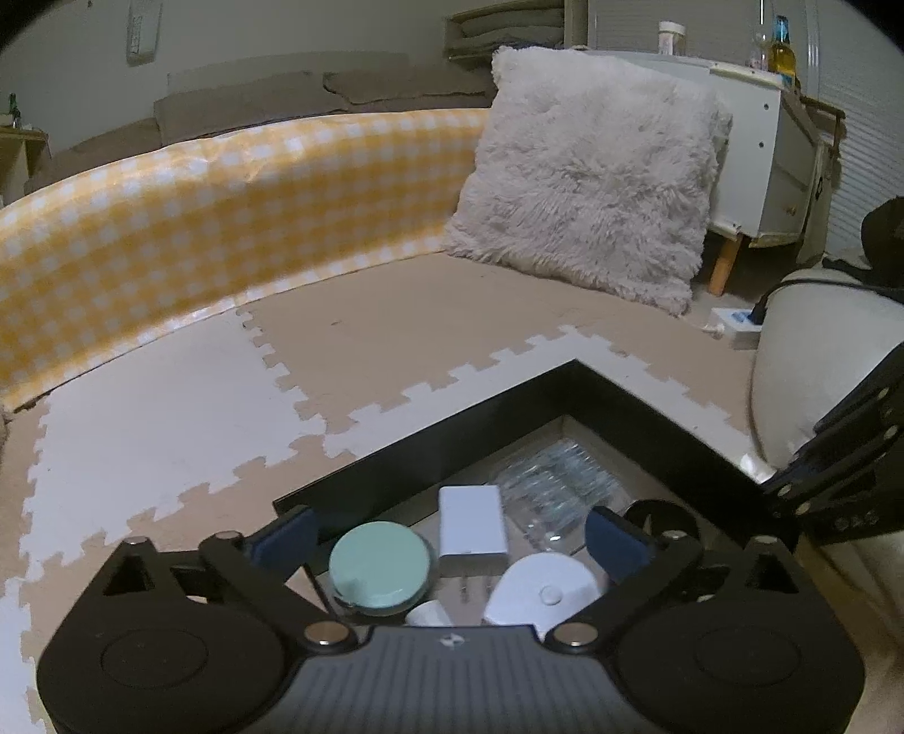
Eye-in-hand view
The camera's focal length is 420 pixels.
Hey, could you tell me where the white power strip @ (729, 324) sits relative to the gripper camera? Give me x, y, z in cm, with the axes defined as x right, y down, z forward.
34.4, -10.7, 43.0
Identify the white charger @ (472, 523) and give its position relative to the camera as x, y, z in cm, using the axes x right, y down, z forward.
1.1, 5.9, 21.7
